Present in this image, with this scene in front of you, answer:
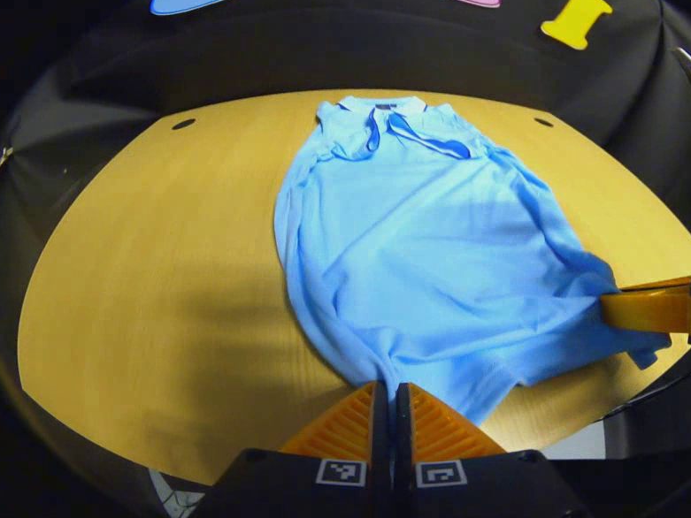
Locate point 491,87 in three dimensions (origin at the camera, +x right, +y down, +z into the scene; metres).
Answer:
(0.334, -0.489, 0.509)

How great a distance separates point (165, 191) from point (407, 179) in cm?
29.5

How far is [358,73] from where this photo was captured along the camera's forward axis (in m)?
0.51

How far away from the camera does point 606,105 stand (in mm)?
441

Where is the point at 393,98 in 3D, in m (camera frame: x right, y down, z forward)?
(0.084, -0.384, 0.502)

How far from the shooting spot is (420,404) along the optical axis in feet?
0.35

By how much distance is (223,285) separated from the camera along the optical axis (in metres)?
0.21

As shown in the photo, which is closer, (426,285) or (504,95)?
(426,285)

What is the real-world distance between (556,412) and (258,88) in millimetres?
757

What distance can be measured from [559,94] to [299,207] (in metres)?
0.80

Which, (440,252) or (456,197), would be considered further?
(456,197)

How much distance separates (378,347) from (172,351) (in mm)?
148

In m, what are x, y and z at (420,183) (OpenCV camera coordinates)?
(0.076, -0.090, 0.277)

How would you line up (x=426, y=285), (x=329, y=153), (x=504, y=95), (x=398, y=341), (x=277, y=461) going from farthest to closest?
(x=504, y=95) → (x=329, y=153) → (x=426, y=285) → (x=398, y=341) → (x=277, y=461)

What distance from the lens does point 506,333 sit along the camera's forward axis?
5.89 inches

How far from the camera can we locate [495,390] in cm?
12.8

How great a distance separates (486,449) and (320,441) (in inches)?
2.29

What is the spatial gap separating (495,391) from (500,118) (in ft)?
1.92

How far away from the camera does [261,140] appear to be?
367 millimetres

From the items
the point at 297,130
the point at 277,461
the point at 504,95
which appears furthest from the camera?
the point at 504,95

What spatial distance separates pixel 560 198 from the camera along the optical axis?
10.78 inches

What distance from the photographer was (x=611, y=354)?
0.12m

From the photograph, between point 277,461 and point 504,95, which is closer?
point 277,461
